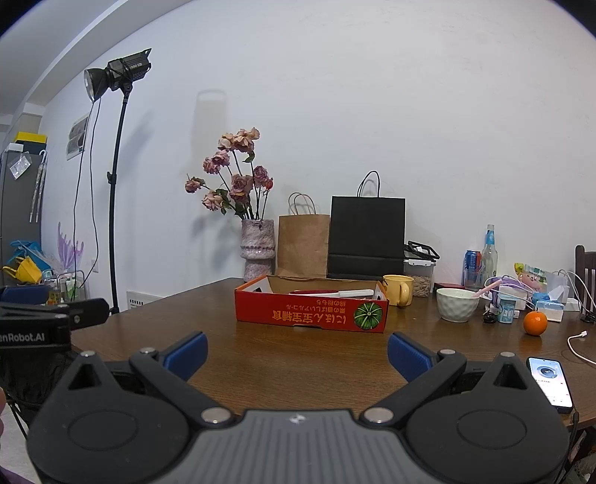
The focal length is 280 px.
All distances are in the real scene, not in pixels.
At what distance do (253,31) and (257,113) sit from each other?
1.792ft

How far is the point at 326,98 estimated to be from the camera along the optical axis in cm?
97.9

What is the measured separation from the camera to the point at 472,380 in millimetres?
73

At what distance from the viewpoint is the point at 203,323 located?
0.580m

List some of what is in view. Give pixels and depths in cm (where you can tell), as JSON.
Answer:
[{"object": "white bowl", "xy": [457, 303], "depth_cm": 58.2}, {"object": "yellow mug", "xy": [399, 289], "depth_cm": 74.9}, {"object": "orange", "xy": [535, 323]}, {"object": "red-and-white utensil", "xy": [332, 293]}, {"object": "shallow red cardboard box", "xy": [311, 317], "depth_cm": 57.0}, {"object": "phone", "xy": [549, 382]}]

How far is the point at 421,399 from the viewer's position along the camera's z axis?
6.1cm

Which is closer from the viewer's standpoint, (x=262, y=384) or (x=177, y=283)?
(x=262, y=384)

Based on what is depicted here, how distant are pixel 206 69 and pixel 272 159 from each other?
0.707 metres

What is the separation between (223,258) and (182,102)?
875 millimetres

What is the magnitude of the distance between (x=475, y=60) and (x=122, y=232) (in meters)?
2.029

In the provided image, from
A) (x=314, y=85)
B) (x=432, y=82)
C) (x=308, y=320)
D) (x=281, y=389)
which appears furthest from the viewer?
(x=314, y=85)

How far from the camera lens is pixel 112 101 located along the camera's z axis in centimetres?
134.3

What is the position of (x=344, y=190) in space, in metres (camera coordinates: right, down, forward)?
(0.170, -0.293, 1.009)

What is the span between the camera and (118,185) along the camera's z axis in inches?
53.85

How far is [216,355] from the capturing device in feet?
1.405

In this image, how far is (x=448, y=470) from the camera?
0.035 meters

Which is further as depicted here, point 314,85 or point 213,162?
point 314,85

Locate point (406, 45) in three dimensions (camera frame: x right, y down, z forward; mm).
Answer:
(463, -966, 841)
